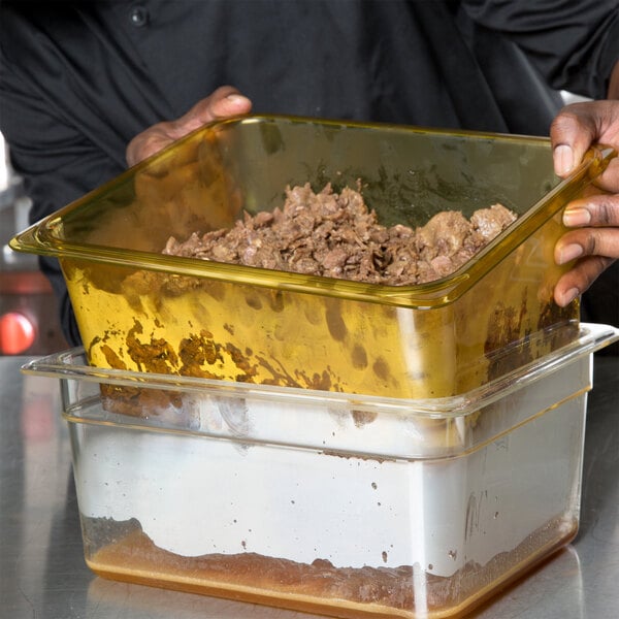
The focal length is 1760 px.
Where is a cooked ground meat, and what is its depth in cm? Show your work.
Position in the image: (346, 239)
Edges: (169, 239), (491, 239)
Apparent span = 491 - 169 = 322 px
Physical span ~ 24.0 cm
Distance from the camera = focal length * physical span / apparent span = 1760 * 24.0 / 322 = 131.2 cm
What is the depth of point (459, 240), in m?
1.31
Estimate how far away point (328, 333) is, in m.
1.15
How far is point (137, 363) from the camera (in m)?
1.23
